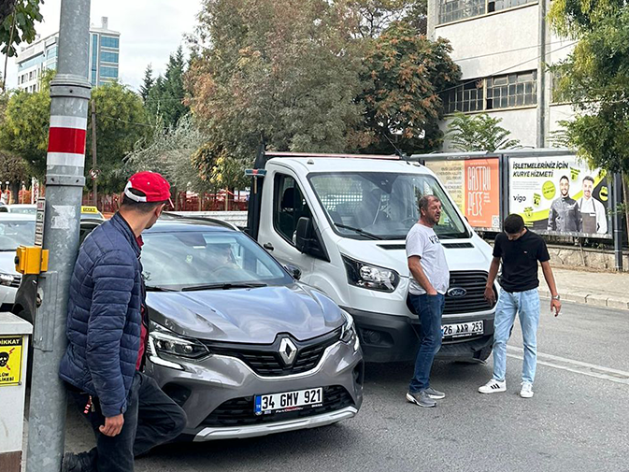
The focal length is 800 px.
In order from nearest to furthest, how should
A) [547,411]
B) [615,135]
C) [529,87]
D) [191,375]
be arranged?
[191,375] < [547,411] < [615,135] < [529,87]

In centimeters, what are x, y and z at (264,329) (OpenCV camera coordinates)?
(-34, 63, 543)

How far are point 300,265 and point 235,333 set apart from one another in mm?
3072

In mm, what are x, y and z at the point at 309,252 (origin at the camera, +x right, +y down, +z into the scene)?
(-48, 171, 8187)

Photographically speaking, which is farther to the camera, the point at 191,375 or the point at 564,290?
the point at 564,290

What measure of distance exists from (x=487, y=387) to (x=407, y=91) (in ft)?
83.3

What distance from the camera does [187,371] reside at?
5161mm

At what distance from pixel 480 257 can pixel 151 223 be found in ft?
15.2

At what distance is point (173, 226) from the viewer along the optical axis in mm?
7212

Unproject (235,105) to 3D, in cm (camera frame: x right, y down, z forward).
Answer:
(-303, -505, 3104)

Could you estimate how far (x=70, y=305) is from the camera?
3816 millimetres

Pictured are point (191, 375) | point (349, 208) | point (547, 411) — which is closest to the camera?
point (191, 375)

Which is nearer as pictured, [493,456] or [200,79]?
[493,456]

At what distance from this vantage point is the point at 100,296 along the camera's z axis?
3.62 metres

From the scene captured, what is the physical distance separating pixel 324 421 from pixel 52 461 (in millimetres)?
2110

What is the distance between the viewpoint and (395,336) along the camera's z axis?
7.26 meters

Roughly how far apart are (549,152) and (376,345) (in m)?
13.7

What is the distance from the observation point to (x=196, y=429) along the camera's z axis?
201 inches

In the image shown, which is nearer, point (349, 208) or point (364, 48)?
point (349, 208)

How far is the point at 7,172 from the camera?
6366 cm

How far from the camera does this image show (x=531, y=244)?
7.31 metres

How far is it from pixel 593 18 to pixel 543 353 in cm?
657

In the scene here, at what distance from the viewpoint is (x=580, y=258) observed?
19.7 meters
